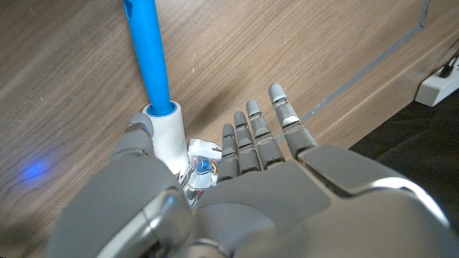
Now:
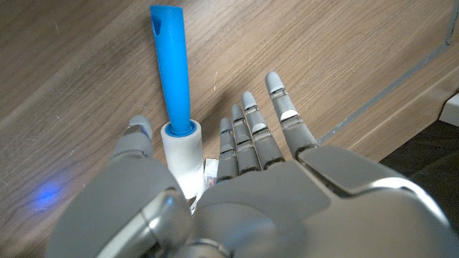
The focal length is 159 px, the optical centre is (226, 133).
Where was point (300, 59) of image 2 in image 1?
[275, 41]
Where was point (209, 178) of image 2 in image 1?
[193, 156]
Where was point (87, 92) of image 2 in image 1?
[69, 74]
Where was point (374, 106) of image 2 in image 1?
[351, 87]
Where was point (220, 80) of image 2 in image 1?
[198, 62]
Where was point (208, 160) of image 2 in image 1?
[192, 140]
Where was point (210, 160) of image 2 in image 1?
[194, 140]
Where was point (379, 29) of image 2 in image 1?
[353, 11]
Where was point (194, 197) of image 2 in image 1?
[179, 173]
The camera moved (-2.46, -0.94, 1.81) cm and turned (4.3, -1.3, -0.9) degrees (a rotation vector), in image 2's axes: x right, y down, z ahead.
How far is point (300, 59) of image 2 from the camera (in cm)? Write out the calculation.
Same point in image 1: (275, 41)
Lens distortion: small, but non-square pixels can throw off triangulation
Depth: about 23.7 cm
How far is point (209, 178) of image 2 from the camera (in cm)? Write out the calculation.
Same point in image 1: (193, 156)
Lens distortion: small
With the camera's turn undone = (193, 156) rotated by (-4.3, 1.3, 0.9) degrees = (196, 168)
Disparity in x = 196 - 209 = -13 px
Pixels from centre = 196 - 226 = -30 px
Depth = (focal length * move right - pixels from centre * move ahead) / disparity = (159 * (-2.46) - (-30) * 1.81) / (-13) = (-391.14 - (-54.3)) / (-13) = -336.84 / (-13) = 25.9 cm
